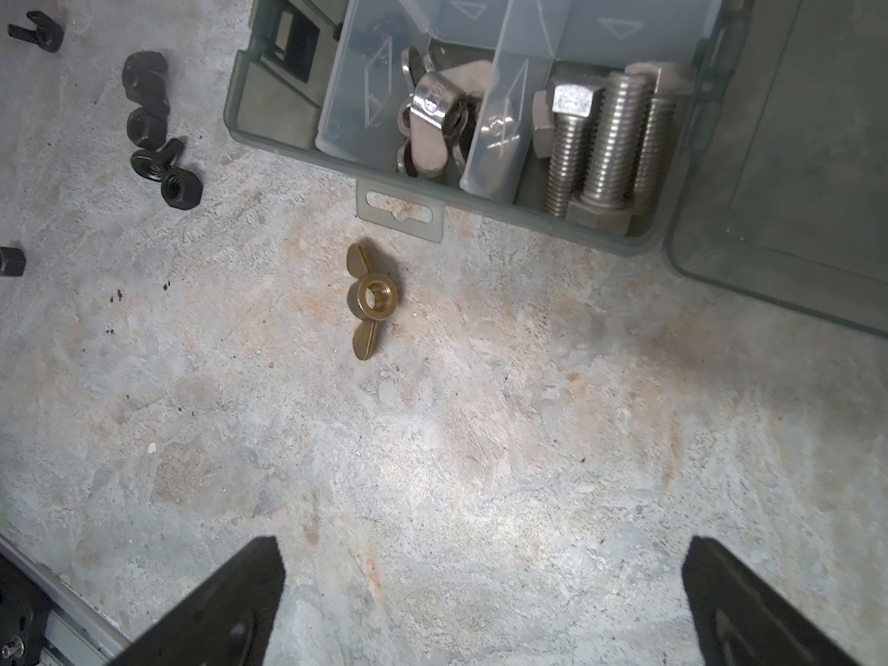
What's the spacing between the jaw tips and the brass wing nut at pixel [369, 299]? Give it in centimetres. 15.5 cm
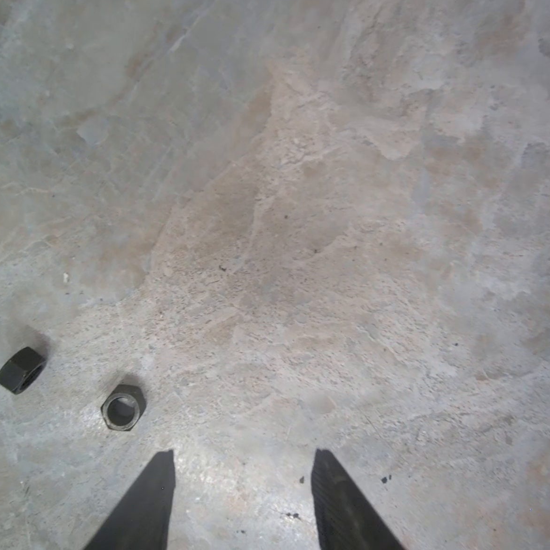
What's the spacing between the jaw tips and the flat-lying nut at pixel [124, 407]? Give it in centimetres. 11.1 cm
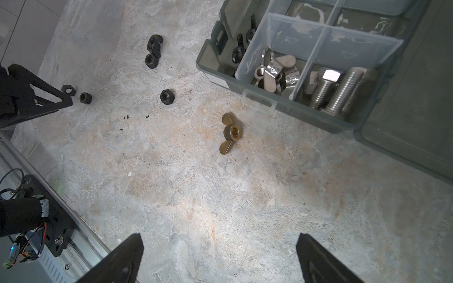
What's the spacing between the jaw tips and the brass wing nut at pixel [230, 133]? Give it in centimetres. 14.4 cm
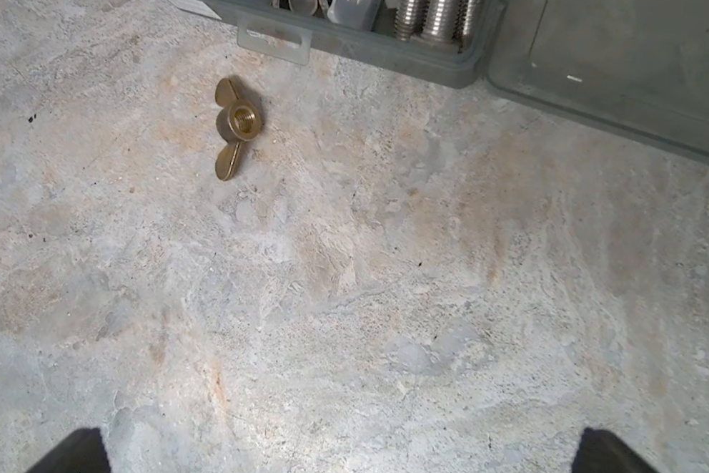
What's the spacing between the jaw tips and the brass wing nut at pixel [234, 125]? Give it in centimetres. 20.1 cm
